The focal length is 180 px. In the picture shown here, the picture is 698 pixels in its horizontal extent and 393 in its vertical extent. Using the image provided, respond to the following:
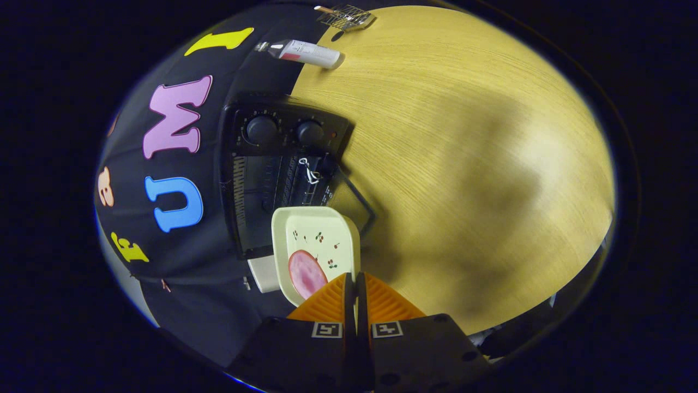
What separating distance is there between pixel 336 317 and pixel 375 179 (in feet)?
0.709

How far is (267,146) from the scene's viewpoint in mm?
197

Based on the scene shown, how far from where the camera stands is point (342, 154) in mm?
304

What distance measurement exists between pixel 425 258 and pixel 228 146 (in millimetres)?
296

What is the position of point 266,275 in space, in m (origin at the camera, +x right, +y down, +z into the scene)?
(-0.298, 0.281, 0.509)

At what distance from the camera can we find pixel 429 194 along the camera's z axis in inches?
7.70

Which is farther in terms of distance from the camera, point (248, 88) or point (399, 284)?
point (248, 88)

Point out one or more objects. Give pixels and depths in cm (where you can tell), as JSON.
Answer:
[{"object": "cream square plate", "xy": [328, 234]}, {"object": "small white block", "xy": [264, 274], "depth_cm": 50.7}, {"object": "white tube", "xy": [305, 52]}, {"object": "pale wood-grain counter", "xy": [464, 164], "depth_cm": 15.6}, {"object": "black toaster oven", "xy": [273, 175]}]

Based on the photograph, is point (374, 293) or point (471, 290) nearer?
point (374, 293)

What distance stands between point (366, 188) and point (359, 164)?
0.152 ft

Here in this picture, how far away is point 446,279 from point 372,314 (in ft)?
0.503

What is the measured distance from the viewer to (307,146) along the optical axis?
0.757 feet

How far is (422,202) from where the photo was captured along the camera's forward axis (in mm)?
206

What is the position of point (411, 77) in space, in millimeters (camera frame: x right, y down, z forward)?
(76, -192, 170)

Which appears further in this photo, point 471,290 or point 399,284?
point 399,284

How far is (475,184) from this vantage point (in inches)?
5.94

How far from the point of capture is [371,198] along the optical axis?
271 mm

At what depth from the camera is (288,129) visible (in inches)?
7.74
